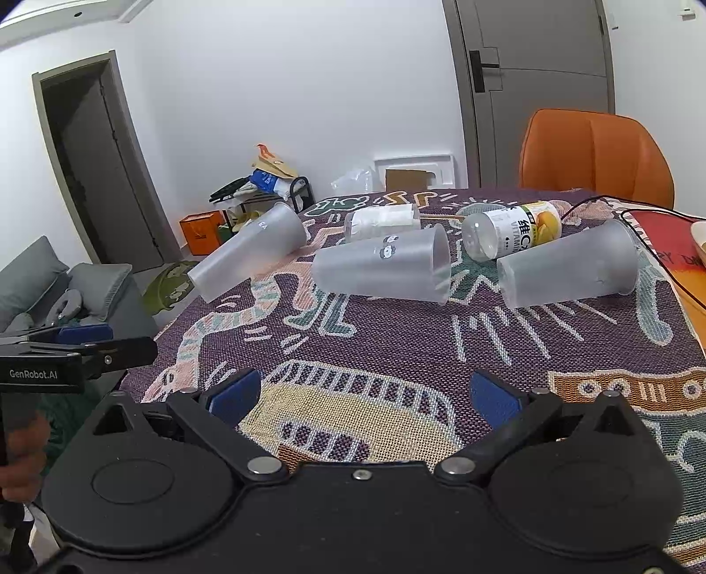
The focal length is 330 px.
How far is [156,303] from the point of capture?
2058 mm

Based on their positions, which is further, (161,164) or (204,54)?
(161,164)

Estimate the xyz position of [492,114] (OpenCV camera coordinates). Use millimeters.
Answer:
(685, -930, 1452)

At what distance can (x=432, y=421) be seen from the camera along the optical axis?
0.795ft

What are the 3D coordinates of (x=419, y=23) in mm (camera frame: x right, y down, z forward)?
(300, -1394, 1271)

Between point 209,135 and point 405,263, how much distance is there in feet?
7.56

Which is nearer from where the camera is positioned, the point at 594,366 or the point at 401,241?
the point at 594,366

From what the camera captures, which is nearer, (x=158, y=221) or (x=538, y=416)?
(x=538, y=416)

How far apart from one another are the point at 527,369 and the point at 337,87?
6.112ft

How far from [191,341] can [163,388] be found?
0.266ft

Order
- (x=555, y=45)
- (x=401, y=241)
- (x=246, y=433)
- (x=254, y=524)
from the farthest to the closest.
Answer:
(x=555, y=45) → (x=401, y=241) → (x=246, y=433) → (x=254, y=524)

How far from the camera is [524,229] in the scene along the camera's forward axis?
36.9cm

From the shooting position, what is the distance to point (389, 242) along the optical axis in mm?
344

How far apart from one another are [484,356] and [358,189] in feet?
5.31

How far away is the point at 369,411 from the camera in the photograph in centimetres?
26.3

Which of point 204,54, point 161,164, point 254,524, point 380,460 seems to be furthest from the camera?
point 161,164

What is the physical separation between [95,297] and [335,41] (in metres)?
1.86

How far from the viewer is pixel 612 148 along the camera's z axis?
2.089 feet

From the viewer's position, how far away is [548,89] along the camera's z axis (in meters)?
1.25

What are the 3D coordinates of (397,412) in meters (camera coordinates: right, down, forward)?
(0.029, 0.099, 0.257)

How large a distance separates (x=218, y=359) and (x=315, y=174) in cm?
185.5

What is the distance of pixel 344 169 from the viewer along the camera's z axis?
192.7 cm

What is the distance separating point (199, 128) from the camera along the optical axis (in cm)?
197.9
